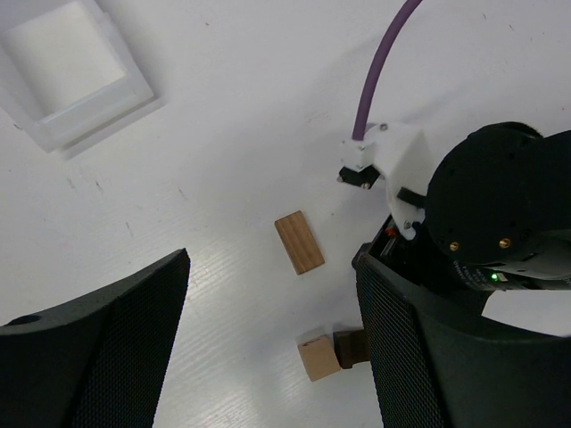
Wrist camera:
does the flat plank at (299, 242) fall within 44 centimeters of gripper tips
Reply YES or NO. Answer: YES
